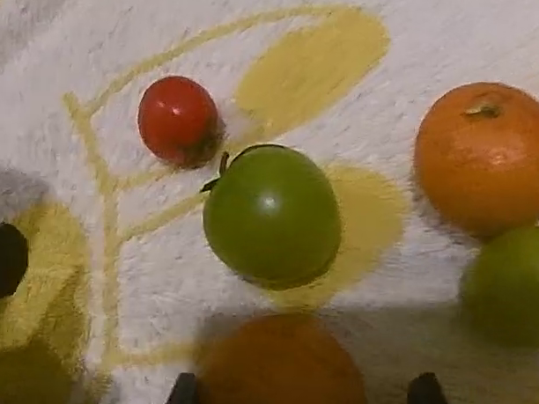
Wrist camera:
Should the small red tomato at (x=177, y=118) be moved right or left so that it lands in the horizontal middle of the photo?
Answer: right
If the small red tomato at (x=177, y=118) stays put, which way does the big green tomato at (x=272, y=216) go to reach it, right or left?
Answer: left
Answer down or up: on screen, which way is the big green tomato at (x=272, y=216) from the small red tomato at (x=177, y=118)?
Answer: down
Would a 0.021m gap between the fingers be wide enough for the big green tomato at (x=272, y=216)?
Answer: No.
